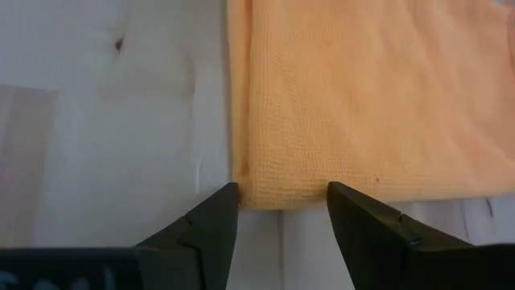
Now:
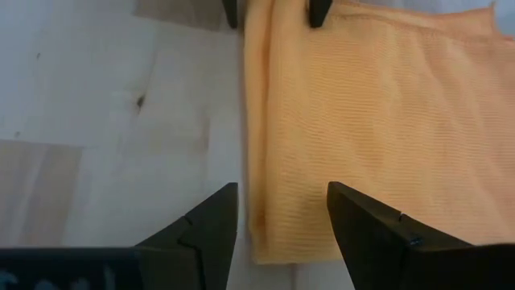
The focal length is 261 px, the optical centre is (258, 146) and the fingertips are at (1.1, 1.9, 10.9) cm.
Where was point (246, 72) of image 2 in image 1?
[231, 20]
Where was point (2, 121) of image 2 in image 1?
out of view
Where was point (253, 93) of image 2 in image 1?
[238, 41]
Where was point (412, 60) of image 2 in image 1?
[397, 16]
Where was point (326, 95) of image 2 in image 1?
[312, 49]
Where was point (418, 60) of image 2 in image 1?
[403, 17]
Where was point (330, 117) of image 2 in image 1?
[315, 71]
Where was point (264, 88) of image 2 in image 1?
[249, 37]
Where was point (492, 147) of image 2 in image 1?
[466, 104]
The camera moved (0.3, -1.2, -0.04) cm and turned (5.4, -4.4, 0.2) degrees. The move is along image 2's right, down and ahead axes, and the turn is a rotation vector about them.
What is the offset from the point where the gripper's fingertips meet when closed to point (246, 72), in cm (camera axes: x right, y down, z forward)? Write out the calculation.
In image 1: (231, 20)
Lens distortion: small
Without the rotation = (231, 20) rotated by (-5.4, 4.4, -0.2) degrees = (251, 50)
Shift in y = 50 - 72 = -22 px
Pixels from centre = 50 - 146 = -96 px
Depth = (focal length × move down - pixels from centre × move ahead) / shift = (261 × (-1.2) - (-96) × (-0.04)) / (-22) = (-313.2 - 3.84) / (-22) = -317.04 / (-22) = 14.4 cm
Right of the camera = (x - centre x) × depth / focal length = (246 - 258) × 14.4 / 261 = -0.7 cm
Down from the camera = (y - centre y) × depth / focal length = (72 - 146) × 14.4 / 261 = -4.1 cm
Offset = (right, down, depth) - fingertips = (-0.7, -4.1, 14.4) - (1.1, 1.9, 10.9) = (-1.8, -6.0, 3.5) cm
Between the fingers? no
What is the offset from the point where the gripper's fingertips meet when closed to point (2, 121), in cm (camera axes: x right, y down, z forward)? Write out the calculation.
In image 1: out of view, so can't triangulate
Estimated depth ≈ 10.6 cm
Right of the camera = (x - centre x) × depth / focal length = (2 - 258) × 10.6 / 261 = -10.4 cm
Down from the camera = (y - centre y) × depth / focal length = (121 - 146) × 10.6 / 261 = -1.0 cm
Offset = (right, down, depth) - fingertips = (-10.4, -1.0, 10.6) - (1.1, 1.9, 10.9) = (-11.5, -2.9, -0.3) cm
Between the fingers? no
